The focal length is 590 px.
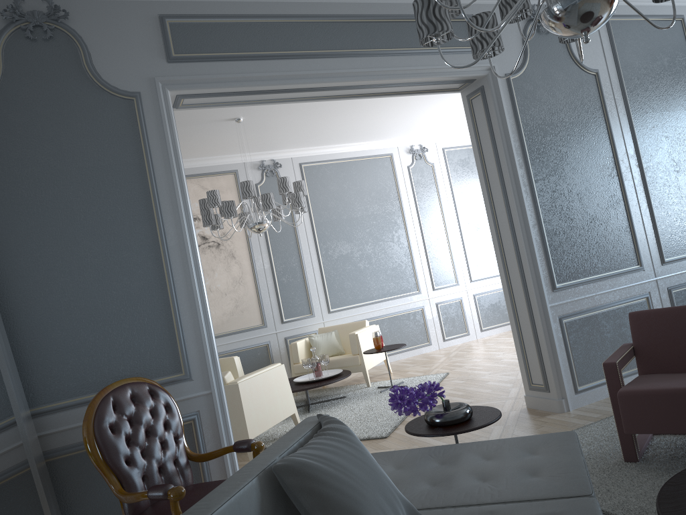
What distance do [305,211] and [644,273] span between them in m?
2.93

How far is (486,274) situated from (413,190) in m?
1.53

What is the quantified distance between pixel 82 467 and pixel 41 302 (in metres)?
0.76

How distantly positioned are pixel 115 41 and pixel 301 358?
3955mm

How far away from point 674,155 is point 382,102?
2.67 m

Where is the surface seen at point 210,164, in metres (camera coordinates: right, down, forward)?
(-1.51, -0.94, 6.75)

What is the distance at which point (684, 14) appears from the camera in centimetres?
463

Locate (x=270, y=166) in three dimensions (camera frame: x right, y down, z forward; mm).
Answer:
(-857, -948, 7005)

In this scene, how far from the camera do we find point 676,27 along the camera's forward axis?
180 inches

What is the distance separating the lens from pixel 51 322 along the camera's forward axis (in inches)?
105

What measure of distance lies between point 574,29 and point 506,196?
6.90 feet

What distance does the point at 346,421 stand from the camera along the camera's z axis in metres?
4.56

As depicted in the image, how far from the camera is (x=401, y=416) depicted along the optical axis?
14.3 ft

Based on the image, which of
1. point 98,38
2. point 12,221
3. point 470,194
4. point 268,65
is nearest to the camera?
point 12,221

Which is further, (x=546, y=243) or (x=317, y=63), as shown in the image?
(x=546, y=243)

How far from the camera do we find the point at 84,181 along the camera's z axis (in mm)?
2807

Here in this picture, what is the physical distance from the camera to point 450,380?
5.42 metres

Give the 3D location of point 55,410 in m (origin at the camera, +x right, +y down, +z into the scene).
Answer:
(-1.27, 0.72, 2.63)

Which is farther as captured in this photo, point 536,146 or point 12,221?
point 536,146

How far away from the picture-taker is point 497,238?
398cm

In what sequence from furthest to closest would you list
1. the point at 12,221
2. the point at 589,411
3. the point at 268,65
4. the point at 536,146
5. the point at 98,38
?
1. the point at 536,146
2. the point at 589,411
3. the point at 268,65
4. the point at 98,38
5. the point at 12,221

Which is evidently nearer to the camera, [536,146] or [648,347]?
[648,347]

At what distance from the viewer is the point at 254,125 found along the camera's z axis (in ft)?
19.1
